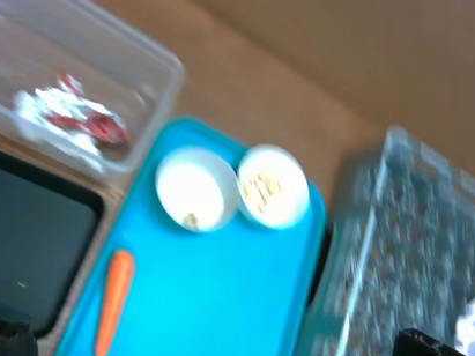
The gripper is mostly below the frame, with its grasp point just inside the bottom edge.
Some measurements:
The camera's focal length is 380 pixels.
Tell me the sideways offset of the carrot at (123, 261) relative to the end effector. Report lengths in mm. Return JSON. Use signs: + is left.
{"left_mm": 116}
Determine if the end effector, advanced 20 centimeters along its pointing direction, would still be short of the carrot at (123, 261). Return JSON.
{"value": true}
